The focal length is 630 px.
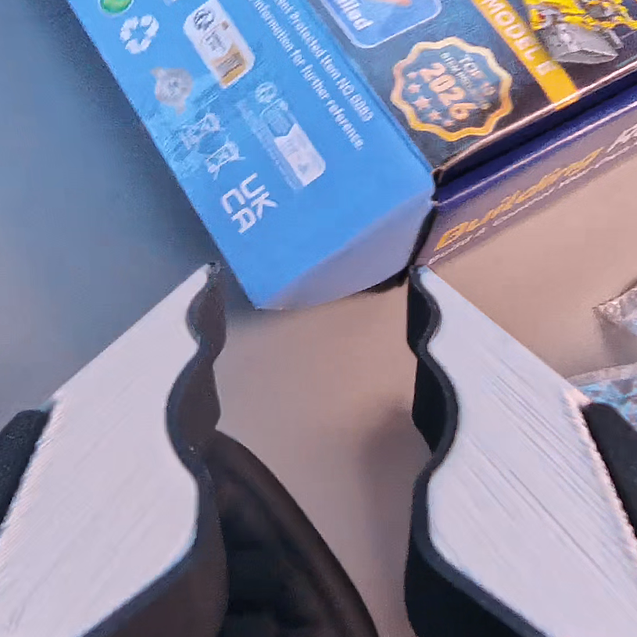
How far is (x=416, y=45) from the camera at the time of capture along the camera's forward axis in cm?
16.9

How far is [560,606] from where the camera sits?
0.214 ft

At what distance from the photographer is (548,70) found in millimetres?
168

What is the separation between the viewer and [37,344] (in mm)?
205

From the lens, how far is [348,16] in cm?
17.2

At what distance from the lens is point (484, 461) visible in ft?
0.275

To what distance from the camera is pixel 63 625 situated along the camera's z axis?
0.208 ft
